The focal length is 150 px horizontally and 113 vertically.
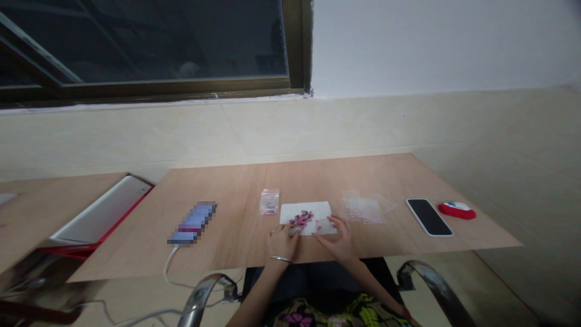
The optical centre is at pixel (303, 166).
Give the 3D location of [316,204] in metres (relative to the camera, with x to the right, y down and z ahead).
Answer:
(0.047, 0.184, 0.534)

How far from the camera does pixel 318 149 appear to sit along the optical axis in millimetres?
680

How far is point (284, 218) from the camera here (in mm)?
497

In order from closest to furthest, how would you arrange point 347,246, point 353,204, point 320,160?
1. point 347,246
2. point 353,204
3. point 320,160

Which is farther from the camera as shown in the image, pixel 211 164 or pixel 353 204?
pixel 211 164

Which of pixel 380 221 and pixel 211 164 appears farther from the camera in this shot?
pixel 211 164

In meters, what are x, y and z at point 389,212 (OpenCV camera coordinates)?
(0.291, 0.206, 0.495)

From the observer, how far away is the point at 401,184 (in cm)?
59.5

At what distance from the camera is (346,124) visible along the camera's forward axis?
59.4cm

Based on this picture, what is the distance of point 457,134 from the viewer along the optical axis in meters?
0.647

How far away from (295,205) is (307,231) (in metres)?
0.117

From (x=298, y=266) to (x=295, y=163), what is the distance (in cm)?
49.6

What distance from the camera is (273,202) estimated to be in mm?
544

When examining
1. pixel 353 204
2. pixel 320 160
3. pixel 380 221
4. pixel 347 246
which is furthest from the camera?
pixel 320 160

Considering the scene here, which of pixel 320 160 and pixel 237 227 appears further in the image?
pixel 320 160

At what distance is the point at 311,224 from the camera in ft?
1.560

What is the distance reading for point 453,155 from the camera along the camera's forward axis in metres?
0.736

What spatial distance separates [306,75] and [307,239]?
0.655m

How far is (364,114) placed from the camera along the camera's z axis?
564mm

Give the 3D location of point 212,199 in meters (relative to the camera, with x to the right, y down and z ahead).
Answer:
(-0.351, 0.176, 0.577)

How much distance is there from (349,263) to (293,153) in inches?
20.91

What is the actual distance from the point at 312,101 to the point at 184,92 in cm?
40.6

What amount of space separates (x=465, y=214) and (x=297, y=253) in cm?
53.6
